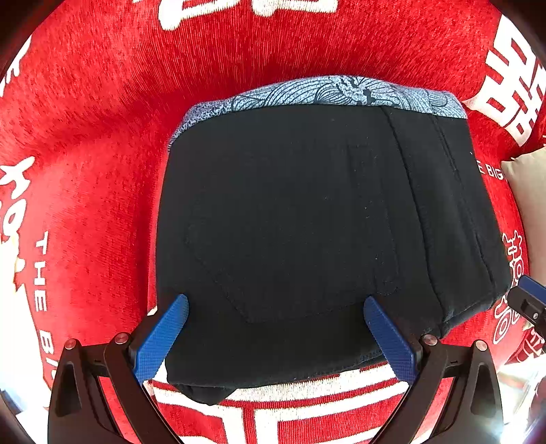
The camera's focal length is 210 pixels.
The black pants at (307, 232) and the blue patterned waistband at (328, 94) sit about 93 mm from each other.
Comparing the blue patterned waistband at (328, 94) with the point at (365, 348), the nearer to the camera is the point at (365, 348).
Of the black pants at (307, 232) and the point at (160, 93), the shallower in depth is the black pants at (307, 232).
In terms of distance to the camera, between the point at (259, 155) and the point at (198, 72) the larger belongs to the point at (198, 72).
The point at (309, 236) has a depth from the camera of 105 mm.
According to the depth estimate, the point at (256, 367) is 91 mm from the camera.
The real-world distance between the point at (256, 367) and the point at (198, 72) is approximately 225 mm.
